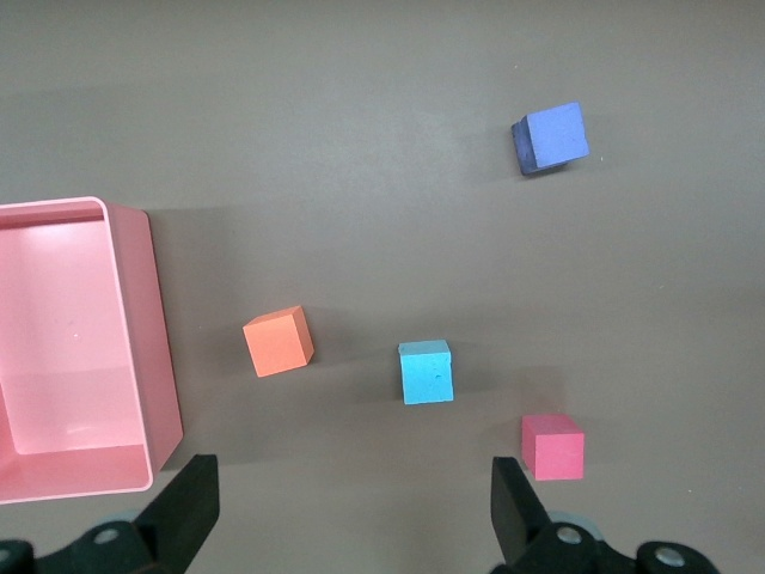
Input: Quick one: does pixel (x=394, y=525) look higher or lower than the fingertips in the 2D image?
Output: Pixel (x=394, y=525) is lower in the 2D image.
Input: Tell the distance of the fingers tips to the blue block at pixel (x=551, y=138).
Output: The blue block at pixel (x=551, y=138) lies roughly 44.8 centimeters from the fingertips.
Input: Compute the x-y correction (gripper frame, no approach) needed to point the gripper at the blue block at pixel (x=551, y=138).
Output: The sideways and vertical offset from the gripper's axis to the blue block at pixel (x=551, y=138) is 18.9 centimeters to the right and 19.9 centimeters up.
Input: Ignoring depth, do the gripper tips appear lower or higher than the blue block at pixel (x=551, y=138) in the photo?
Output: The gripper tips are lower in the photo.
